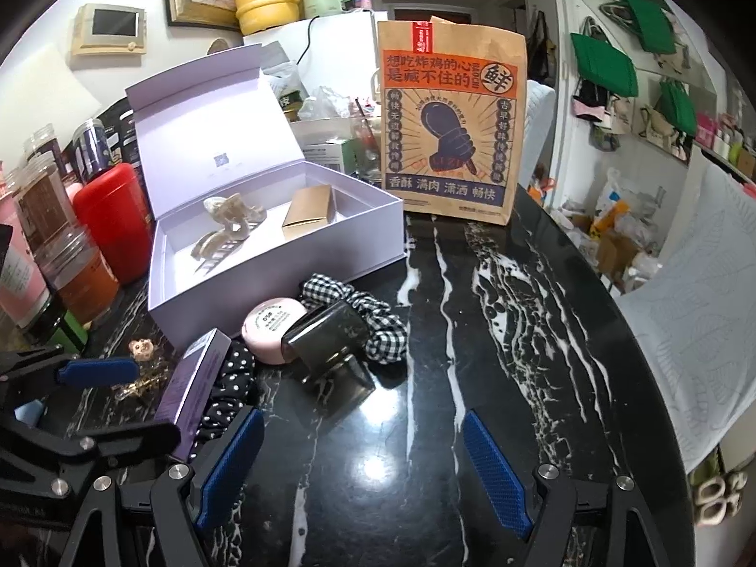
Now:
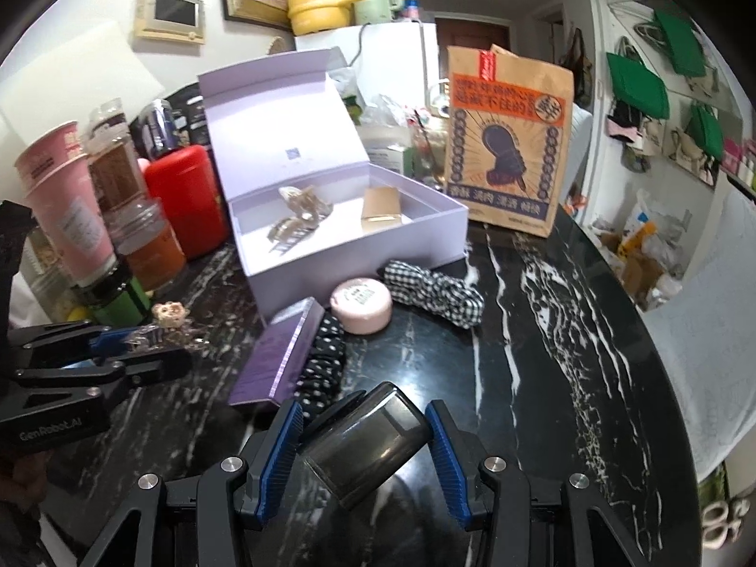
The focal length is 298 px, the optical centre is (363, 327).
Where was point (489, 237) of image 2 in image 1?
[436, 231]
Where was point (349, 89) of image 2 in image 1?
[291, 84]
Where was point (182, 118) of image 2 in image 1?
[115, 135]
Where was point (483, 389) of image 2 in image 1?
[417, 427]
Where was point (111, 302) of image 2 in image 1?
[49, 339]
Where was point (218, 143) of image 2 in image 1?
[146, 158]
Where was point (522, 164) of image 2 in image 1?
[470, 144]
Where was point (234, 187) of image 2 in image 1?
[162, 204]
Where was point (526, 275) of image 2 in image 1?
[479, 273]
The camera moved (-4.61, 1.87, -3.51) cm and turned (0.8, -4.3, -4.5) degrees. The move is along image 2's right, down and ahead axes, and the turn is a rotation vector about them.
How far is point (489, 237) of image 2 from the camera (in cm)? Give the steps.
Match in image 1: (436, 231)
Lens distortion: too large to triangulate
Depth ≈ 33.8 cm
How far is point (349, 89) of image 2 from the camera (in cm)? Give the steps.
Match in image 1: (291, 84)
Lens distortion: too large to triangulate
Depth ≈ 53.1 cm
